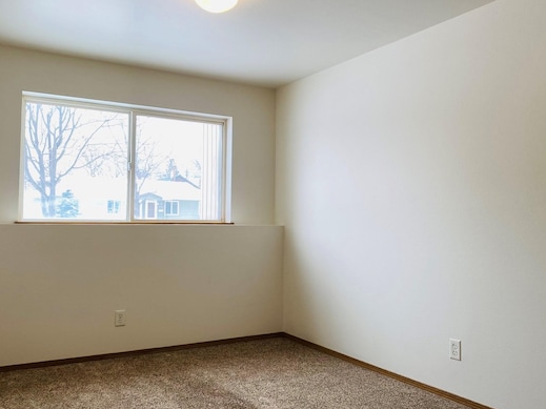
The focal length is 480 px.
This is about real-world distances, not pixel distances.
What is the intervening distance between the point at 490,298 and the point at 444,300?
32 centimetres

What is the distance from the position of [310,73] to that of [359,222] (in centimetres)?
140

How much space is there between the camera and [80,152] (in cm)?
378

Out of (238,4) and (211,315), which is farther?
(211,315)

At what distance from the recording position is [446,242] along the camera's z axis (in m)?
3.01

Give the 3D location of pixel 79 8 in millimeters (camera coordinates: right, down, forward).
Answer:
(-1156, -1168, 2851)

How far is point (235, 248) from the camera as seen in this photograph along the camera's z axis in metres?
4.26

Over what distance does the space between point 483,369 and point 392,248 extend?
0.96m

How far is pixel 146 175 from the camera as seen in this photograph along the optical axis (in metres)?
4.06

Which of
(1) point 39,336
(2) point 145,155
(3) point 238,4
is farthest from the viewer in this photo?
(2) point 145,155

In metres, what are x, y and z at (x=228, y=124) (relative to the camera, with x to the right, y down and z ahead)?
(-0.41, -0.74, 4.47)

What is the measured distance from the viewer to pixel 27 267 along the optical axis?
338cm

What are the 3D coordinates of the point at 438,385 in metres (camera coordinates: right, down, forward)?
(1.04, 1.14, 3.03)

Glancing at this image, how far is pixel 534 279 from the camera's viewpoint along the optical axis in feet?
8.30

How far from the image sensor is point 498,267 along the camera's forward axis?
271 centimetres

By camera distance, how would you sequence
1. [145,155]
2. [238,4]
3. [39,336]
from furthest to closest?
[145,155], [39,336], [238,4]

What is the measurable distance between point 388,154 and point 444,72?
2.17ft

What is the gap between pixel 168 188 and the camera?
418 centimetres

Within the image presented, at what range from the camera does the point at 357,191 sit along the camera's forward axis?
370cm

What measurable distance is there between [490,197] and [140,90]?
2782 millimetres

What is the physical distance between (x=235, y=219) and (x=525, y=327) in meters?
2.56

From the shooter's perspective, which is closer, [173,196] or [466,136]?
[466,136]

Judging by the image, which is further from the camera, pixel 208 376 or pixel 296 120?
pixel 296 120
